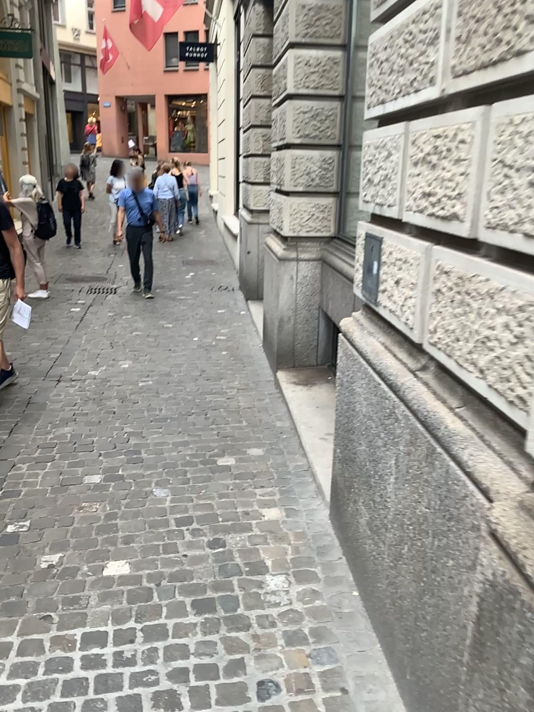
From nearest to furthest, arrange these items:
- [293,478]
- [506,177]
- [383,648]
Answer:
[506,177]
[383,648]
[293,478]

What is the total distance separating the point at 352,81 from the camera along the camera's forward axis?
173 inches

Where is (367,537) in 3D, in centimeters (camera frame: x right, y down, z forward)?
(34, 61, 220)

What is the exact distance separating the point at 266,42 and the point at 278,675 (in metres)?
4.34

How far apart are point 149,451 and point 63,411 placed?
2.91 ft

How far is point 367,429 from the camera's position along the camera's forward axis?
7.25 ft

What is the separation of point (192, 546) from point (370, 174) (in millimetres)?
1595

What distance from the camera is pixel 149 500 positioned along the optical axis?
303cm

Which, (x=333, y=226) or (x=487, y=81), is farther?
(x=333, y=226)

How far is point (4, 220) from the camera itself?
4.40 m

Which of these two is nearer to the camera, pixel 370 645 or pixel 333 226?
pixel 370 645

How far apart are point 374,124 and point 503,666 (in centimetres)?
175

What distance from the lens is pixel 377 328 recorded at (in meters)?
2.31

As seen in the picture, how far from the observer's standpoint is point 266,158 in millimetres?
4949

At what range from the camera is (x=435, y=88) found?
1652mm

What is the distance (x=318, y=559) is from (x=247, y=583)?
31cm

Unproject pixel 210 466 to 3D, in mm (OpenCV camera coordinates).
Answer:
(-290, 570, 3371)

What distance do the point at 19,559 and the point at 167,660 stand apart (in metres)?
0.86

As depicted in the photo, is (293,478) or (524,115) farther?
(293,478)

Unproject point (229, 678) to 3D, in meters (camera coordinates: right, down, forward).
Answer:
(-0.11, 0.96, 1.93)

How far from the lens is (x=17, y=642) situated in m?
2.08

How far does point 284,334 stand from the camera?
16.1ft

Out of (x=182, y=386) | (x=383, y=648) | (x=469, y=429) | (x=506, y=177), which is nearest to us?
(x=506, y=177)
